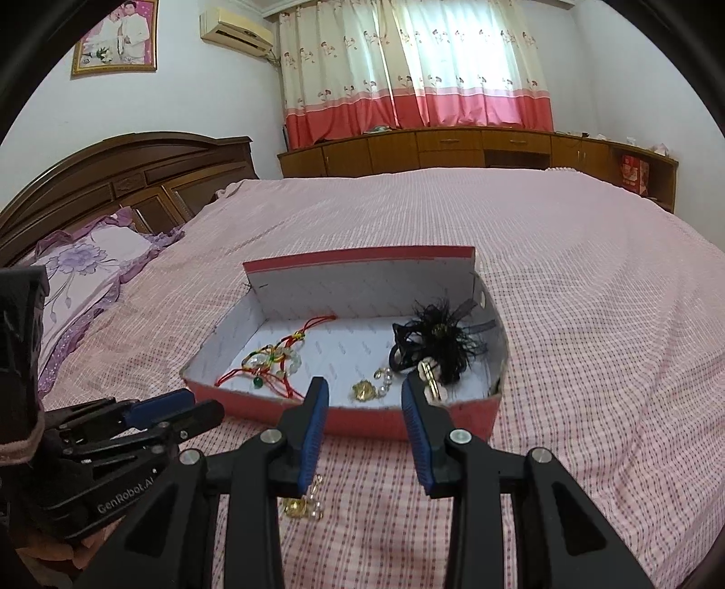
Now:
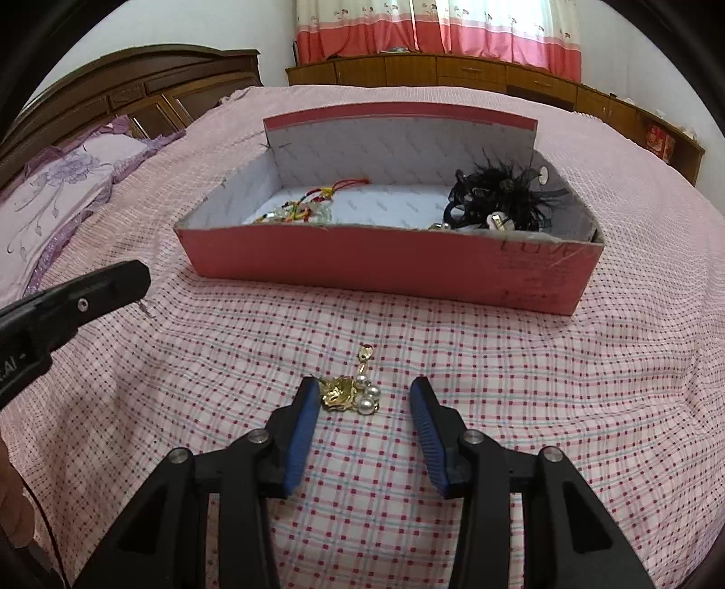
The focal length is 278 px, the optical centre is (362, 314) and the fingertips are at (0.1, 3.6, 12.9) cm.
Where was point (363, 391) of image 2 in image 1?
[312, 505]
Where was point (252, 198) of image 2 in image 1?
[240, 335]
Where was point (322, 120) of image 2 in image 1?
[292, 266]
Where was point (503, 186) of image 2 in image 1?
[434, 332]
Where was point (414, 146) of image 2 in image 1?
[369, 284]
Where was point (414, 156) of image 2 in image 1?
[370, 292]
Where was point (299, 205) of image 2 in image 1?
[276, 350]
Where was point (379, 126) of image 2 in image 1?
[337, 271]
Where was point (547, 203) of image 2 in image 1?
[474, 341]
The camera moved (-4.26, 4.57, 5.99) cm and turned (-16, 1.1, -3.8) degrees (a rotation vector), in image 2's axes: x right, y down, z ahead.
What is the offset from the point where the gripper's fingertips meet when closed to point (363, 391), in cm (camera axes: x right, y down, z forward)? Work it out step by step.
Same point in image 1: (312, 505)
Lens distortion: too large to triangulate
Estimated depth ≈ 11.8 cm
Right of the camera = (x − centre x) × depth / focal length = (363 − 362) × 11.8 / 278 = 0.0 cm
Down from the camera = (y − centre y) × depth / focal length = (391 − 314) × 11.8 / 278 = 3.3 cm
Offset = (right, down, depth) − fingertips = (0.0, 3.3, 11.8) − (0.1, 3.6, 12.9) = (-0.1, -0.3, -1.1) cm
Between the fingers? yes
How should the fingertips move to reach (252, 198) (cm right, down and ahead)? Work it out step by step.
Same point in image 1: (240, 335)
Lens distortion: too large to triangulate
Estimated depth ≈ 24.7 cm
Right of the camera ≈ -11.1 cm
Down from the camera ≈ -11.7 cm
Offset = (right, down, depth) − fingertips = (-11.1, -11.7, 24.7) − (0.1, 3.6, 12.9) = (-11.2, -15.3, 11.8) cm
Between the fingers? no
